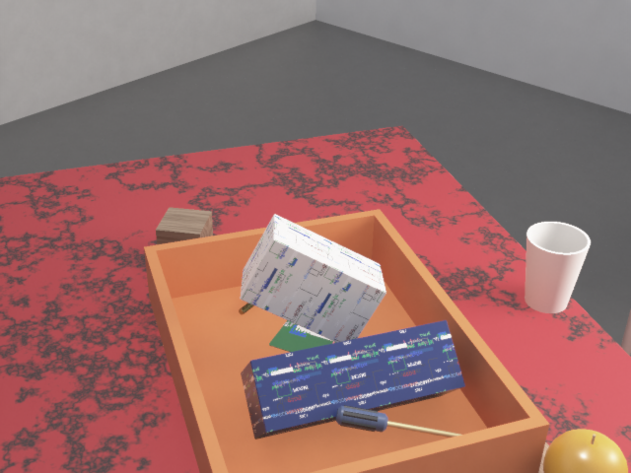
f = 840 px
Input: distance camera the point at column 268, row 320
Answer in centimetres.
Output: 99.6
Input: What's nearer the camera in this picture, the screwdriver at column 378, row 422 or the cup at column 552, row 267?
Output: screwdriver
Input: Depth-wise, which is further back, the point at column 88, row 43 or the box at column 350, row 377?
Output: point at column 88, row 43
